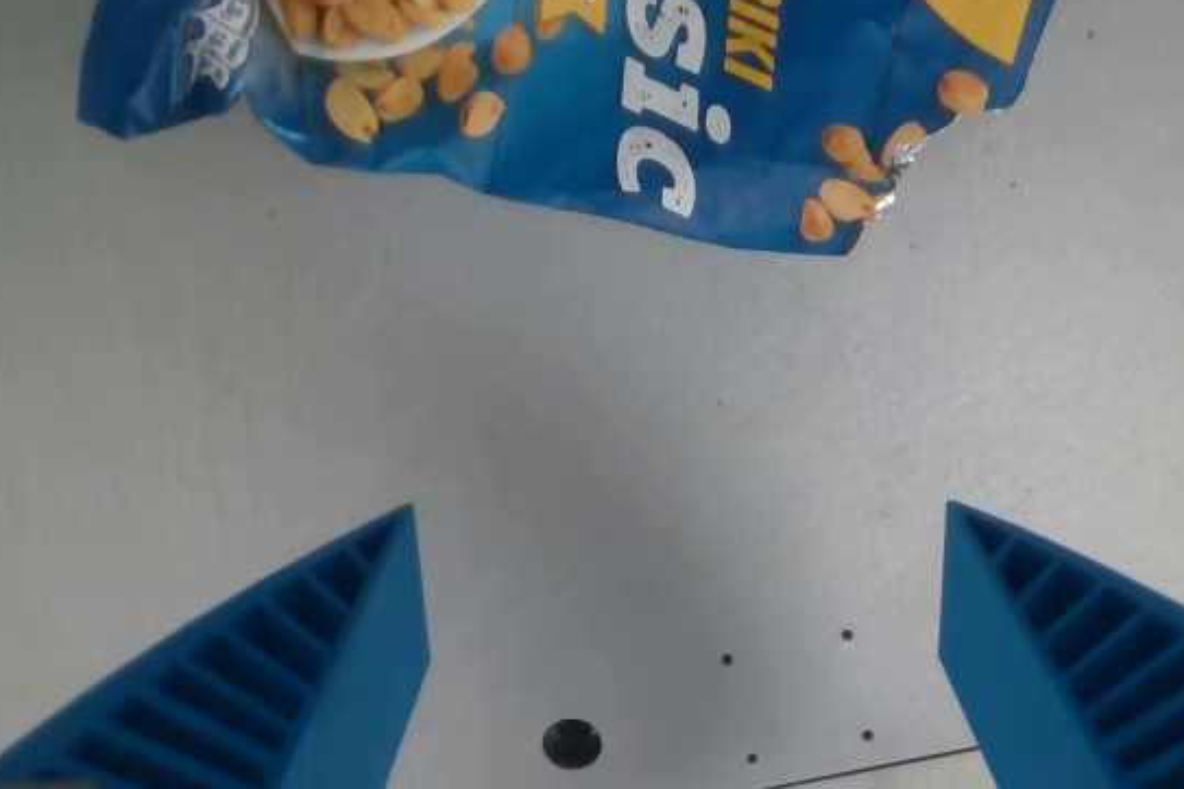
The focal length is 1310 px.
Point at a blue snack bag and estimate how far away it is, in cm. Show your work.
Location: (574, 86)
Opposite edges: (83, 120), (951, 120)
Size in the image = 951 - 83 = 868 px
Physical size ≈ 18.9 cm
Depth = focal length * physical size / size in the image = 1310 * 18.9 / 868 = 28.5 cm
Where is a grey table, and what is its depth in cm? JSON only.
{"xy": [683, 423], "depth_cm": 35.6}
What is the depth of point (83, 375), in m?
0.347
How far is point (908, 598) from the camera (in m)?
0.379
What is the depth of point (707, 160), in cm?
30.6
